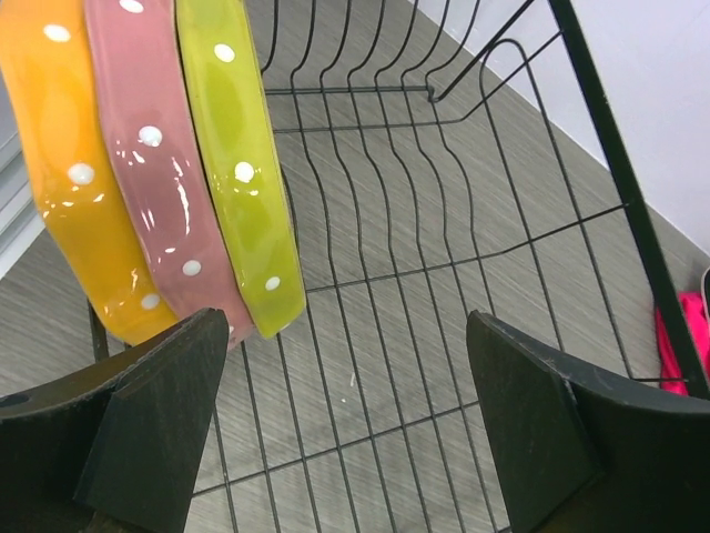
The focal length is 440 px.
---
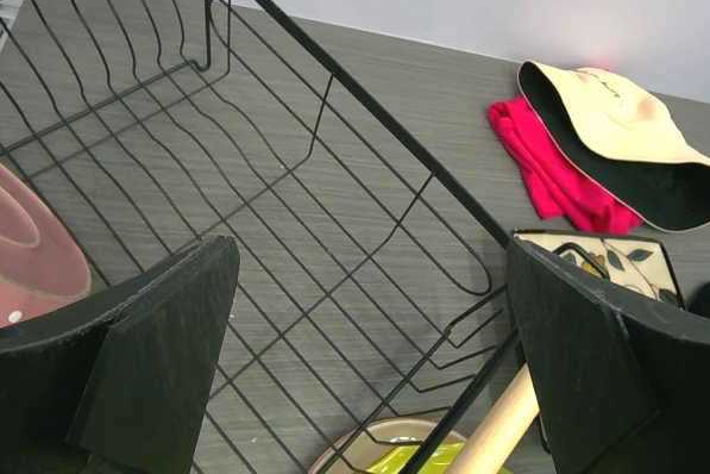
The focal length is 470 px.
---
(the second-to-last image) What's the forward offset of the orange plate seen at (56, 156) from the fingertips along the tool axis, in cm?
3.2 cm
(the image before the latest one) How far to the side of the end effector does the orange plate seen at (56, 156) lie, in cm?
left: 9.0 cm
